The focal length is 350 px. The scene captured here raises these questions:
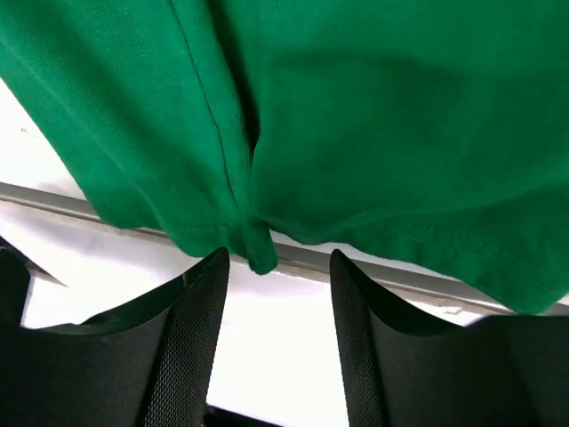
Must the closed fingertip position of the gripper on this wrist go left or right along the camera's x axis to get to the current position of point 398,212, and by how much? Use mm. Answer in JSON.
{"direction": "right", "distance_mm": 41}

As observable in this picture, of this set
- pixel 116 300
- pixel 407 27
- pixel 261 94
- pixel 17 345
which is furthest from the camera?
pixel 116 300

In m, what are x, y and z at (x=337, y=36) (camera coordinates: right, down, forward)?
(0.011, -0.043, 0.086)

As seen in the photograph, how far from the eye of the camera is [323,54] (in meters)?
0.090

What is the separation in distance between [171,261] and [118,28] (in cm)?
13.2

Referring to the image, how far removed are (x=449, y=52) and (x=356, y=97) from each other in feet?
0.081

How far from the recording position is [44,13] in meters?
0.099

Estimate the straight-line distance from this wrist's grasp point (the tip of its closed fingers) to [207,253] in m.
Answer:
0.037

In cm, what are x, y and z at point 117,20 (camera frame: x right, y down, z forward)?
(-4.9, -5.3, 9.7)

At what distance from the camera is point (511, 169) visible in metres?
0.097

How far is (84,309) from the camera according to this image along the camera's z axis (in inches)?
12.77

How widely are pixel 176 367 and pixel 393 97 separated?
0.294 feet

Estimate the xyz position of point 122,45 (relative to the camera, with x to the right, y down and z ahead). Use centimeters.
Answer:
(-5.0, -4.9, 10.2)

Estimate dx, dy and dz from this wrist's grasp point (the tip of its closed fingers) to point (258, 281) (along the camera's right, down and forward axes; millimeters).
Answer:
(-13, 20, 44)

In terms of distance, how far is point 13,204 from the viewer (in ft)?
0.642

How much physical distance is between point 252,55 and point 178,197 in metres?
0.067

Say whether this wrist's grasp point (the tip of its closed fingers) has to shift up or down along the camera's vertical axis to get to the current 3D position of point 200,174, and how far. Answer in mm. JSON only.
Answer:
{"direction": "up", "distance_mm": 33}

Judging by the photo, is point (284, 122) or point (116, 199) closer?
point (284, 122)

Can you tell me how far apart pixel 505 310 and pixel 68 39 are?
197 millimetres

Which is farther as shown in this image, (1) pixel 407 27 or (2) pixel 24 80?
(2) pixel 24 80

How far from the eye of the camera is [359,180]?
0.358 ft

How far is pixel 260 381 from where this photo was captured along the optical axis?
0.375 meters

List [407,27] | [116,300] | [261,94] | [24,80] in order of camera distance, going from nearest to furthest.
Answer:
[407,27] → [261,94] → [24,80] → [116,300]

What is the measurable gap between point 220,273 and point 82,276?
180 millimetres

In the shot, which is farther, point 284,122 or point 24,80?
point 24,80

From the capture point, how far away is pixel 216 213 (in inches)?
5.70

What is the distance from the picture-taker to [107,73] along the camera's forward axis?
110mm
